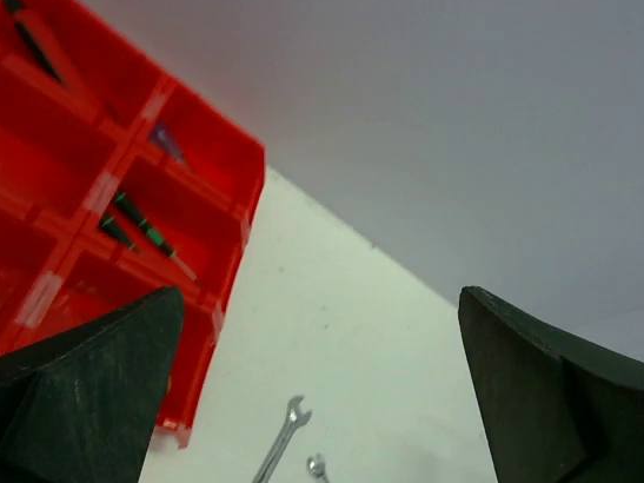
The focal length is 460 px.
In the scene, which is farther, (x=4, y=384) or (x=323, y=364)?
(x=323, y=364)

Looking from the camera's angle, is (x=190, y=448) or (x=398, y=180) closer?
(x=190, y=448)

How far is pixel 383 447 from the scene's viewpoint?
0.65 metres

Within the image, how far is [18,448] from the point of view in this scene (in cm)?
7.5

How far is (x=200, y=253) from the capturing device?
559 mm

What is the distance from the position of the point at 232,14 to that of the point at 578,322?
892 millimetres

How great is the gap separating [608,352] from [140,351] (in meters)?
0.11

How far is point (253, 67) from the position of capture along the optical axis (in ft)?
1.91

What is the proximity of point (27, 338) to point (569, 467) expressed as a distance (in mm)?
358

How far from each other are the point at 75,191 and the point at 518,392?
47.8 centimetres

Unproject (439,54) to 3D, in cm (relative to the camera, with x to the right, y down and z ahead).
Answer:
(13.8, -21.9, 53.4)

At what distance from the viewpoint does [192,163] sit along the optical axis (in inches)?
23.73

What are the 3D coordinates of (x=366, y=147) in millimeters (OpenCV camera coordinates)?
(64, -134, 661)

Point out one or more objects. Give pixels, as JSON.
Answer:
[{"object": "tray", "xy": [244, 200]}]

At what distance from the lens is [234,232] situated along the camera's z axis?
539 mm

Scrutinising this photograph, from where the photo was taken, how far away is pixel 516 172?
2.162 feet

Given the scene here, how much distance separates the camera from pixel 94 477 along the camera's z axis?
0.320ft

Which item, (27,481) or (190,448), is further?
(190,448)
